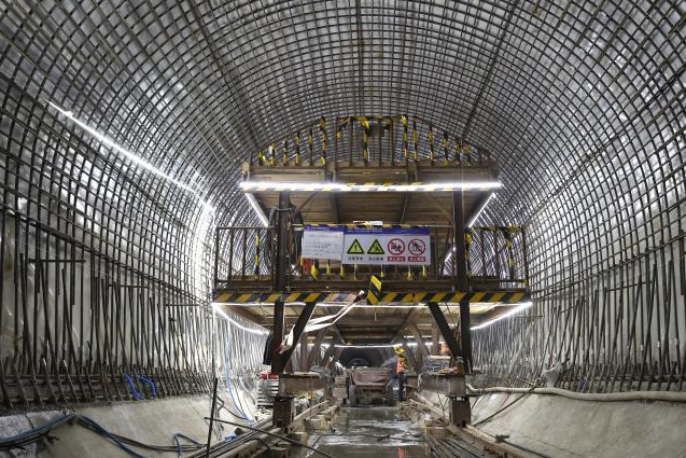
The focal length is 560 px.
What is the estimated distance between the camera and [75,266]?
8.93 metres

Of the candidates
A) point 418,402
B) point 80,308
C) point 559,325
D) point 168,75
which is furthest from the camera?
point 418,402

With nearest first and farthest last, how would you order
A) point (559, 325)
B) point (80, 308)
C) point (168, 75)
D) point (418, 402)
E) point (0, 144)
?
1. point (0, 144)
2. point (80, 308)
3. point (168, 75)
4. point (559, 325)
5. point (418, 402)

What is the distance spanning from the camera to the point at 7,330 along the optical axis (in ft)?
22.9

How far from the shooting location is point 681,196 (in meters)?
8.00

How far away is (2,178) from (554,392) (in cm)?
915

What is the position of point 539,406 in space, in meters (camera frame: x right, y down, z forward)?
(3.67, 3.32, 10.29)

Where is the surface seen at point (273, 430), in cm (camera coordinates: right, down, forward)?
(-145, 421, 1172)

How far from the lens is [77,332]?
875 centimetres

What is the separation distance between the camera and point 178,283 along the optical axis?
1396 cm

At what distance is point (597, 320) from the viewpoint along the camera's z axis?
34.6 feet

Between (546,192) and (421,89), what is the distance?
463cm

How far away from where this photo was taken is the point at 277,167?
12053 millimetres

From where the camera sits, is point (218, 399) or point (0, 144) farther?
point (218, 399)

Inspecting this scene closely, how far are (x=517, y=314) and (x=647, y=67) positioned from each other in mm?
9328

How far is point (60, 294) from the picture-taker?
8490mm

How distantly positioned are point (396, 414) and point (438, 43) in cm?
1609

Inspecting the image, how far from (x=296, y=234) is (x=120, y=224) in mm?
4230

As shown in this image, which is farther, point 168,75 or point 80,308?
point 168,75

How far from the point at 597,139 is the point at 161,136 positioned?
28.5 feet

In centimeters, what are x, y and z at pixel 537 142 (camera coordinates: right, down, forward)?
(468, -206, 1335)

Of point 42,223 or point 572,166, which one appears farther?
point 572,166

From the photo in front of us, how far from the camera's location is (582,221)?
12.0 metres
